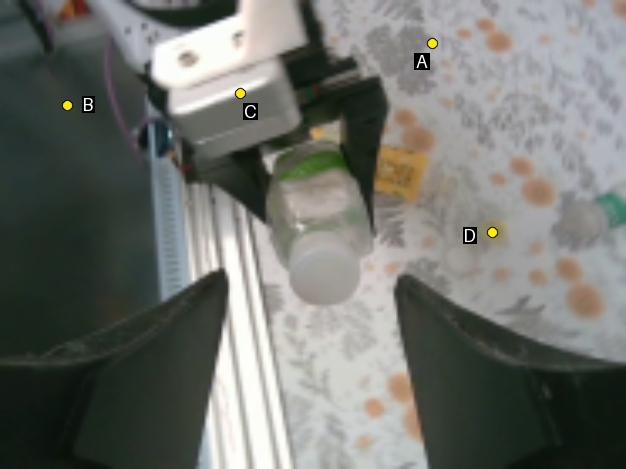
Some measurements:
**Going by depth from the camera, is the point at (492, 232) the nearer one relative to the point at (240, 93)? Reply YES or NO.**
NO

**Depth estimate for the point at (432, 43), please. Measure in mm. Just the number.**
607

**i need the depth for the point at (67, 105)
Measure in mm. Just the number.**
639

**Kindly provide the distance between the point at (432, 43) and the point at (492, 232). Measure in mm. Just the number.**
325

